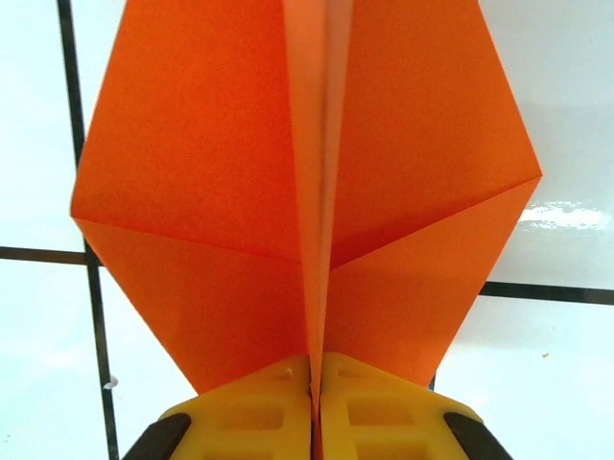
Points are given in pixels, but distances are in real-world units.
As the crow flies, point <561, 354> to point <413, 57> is 0.08 meters.
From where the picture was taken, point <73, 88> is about 0.10 meters away.
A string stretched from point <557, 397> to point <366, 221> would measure 0.07 meters.
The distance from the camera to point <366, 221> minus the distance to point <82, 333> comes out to -0.03 meters.
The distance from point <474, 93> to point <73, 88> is 0.10 meters.
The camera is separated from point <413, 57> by 0.08 meters.
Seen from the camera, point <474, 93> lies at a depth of 0.08 meters.
